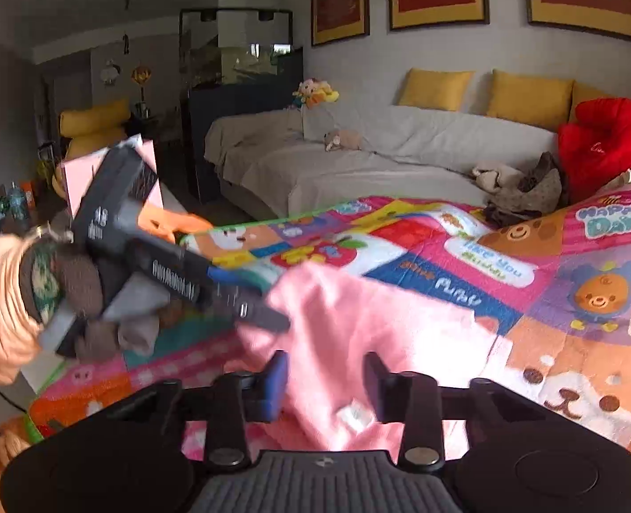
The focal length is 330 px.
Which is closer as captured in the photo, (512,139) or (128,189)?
(128,189)

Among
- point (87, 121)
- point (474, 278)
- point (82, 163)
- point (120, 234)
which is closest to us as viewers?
point (120, 234)

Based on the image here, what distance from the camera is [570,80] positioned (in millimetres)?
894

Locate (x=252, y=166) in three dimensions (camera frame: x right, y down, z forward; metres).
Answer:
(-0.332, -0.472, 1.679)

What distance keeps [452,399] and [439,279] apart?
0.343m

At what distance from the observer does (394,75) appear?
5.677 feet

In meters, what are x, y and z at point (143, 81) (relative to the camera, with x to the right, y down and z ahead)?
(-2.519, -2.606, 3.899)

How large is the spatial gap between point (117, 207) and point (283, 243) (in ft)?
1.885

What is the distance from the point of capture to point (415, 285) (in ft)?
1.304

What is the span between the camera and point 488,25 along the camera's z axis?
114.2cm

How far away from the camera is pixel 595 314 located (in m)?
0.299

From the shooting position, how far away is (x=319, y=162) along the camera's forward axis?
146.3 cm

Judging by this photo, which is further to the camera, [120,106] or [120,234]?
[120,106]

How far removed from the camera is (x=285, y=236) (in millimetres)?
800

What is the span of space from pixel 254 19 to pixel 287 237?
260.6cm

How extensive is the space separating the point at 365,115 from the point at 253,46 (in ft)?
4.876

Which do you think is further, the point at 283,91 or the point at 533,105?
the point at 283,91

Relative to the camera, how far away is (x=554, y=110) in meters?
0.969

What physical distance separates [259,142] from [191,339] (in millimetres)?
1952

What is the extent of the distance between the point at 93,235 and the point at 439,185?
1085mm

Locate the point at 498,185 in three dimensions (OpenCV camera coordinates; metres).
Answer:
(0.622, -0.255, 0.994)

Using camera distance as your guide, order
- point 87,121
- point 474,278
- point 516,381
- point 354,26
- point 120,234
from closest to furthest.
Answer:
point 120,234, point 516,381, point 474,278, point 354,26, point 87,121

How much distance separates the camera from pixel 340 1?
1869mm
